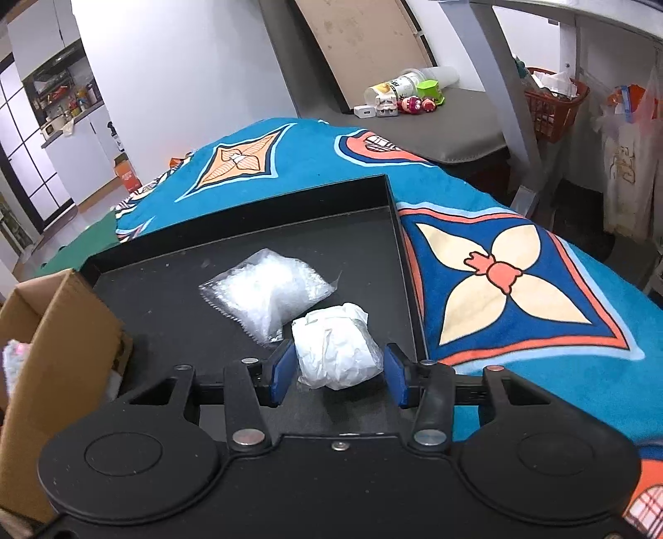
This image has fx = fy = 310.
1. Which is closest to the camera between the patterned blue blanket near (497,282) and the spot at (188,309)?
The patterned blue blanket near (497,282)
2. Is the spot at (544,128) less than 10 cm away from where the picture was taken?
No
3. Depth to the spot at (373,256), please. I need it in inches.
9.0 in
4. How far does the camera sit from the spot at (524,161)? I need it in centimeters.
40.0 cm
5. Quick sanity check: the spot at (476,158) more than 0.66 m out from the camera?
No
